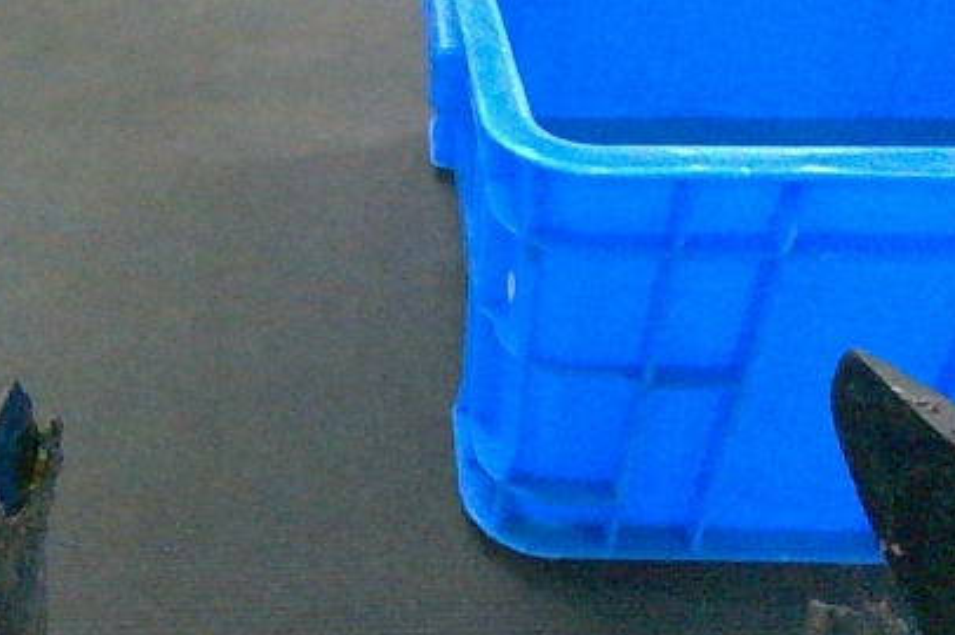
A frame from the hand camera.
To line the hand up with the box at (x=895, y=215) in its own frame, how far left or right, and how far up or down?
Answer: 13.4 cm right, then 6.2 cm down
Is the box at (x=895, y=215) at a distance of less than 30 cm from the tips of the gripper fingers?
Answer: Yep
